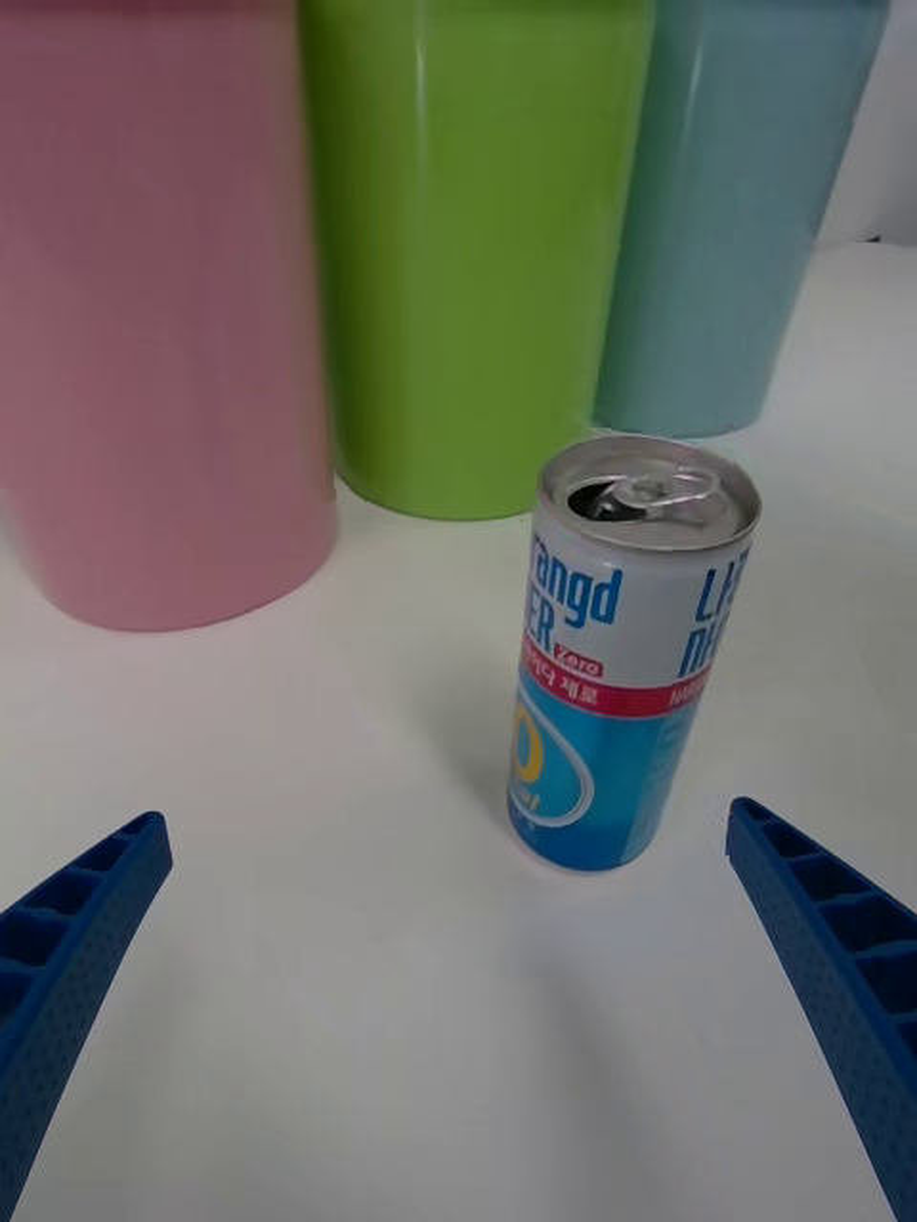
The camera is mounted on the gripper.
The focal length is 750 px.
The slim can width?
Approx. 5 centimetres
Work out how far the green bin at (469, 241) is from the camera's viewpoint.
Approx. 31 centimetres
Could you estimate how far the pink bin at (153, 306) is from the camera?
Approx. 25 centimetres
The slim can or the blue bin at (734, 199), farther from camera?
The blue bin
